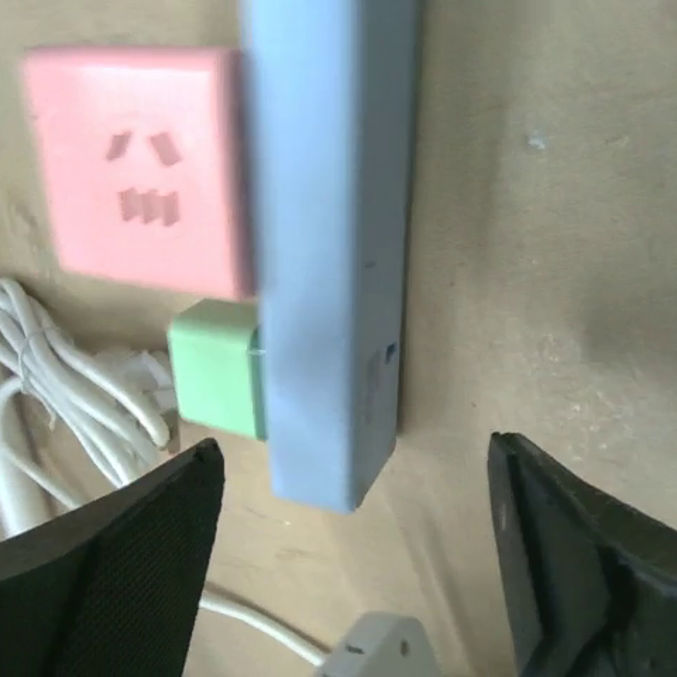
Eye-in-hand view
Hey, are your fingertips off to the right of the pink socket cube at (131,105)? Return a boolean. True
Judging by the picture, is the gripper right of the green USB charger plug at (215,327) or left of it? right
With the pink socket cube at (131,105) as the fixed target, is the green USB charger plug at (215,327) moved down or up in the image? up
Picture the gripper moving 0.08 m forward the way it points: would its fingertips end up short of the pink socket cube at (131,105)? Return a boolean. False
